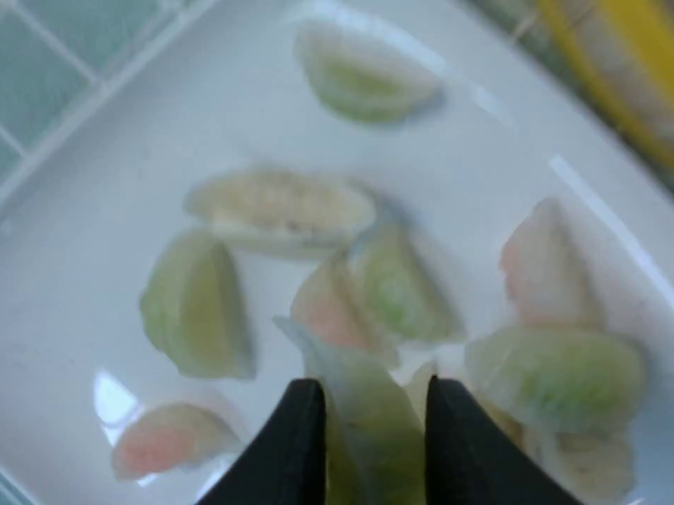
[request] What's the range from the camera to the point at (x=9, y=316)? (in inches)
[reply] Around 8 in.
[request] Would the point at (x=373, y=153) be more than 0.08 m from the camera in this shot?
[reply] yes
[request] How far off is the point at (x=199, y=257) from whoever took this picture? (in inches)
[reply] Approximately 8 in.
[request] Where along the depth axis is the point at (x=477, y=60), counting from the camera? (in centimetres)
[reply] Close to 19 cm.
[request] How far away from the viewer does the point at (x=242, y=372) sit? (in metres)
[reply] About 0.20 m.
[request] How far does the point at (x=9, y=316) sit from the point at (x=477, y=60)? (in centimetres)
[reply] Approximately 17 cm.
